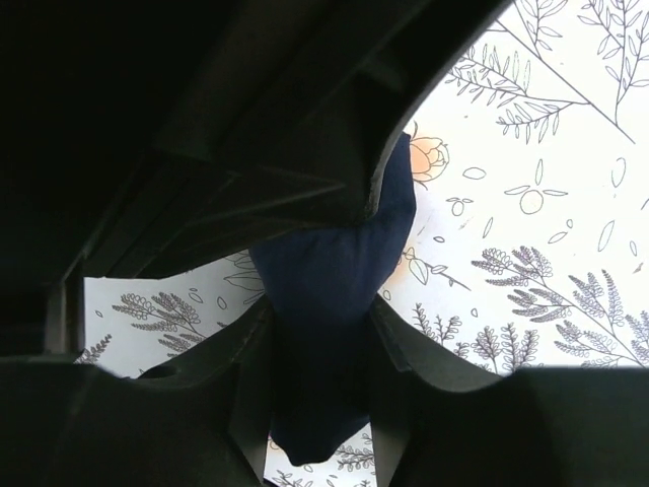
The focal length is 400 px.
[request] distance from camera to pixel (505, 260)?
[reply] 16 cm
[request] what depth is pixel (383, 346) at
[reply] 9 cm
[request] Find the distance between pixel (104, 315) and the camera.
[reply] 16 cm
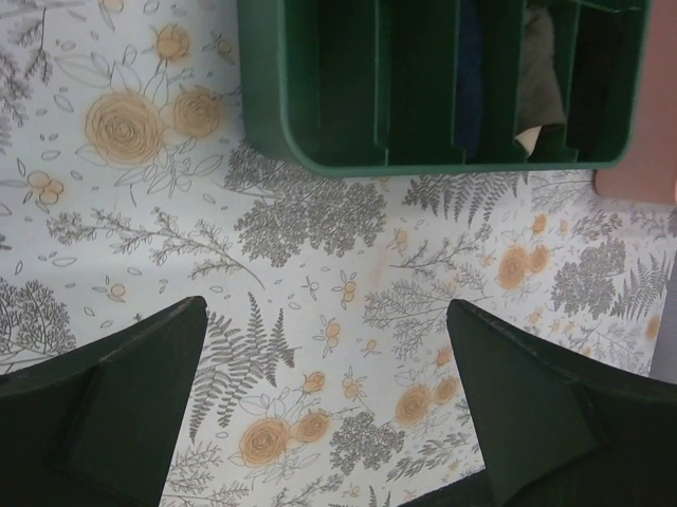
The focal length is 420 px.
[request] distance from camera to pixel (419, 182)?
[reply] 34 cm
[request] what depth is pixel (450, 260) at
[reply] 37 cm
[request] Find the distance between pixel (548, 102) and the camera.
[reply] 30 cm
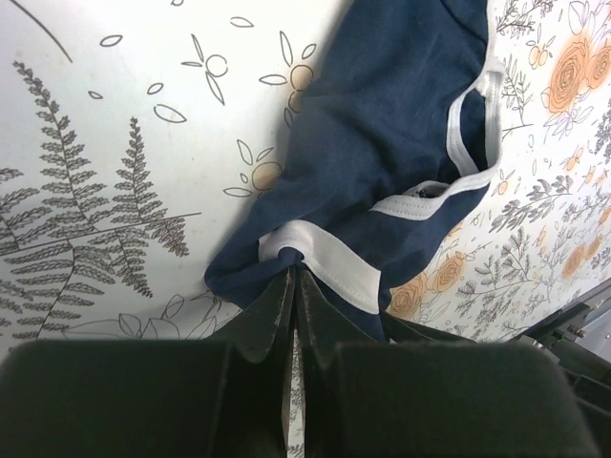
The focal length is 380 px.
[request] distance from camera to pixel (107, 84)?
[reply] 10 cm
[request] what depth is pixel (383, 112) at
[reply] 14 cm
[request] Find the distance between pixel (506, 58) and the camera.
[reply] 19 cm
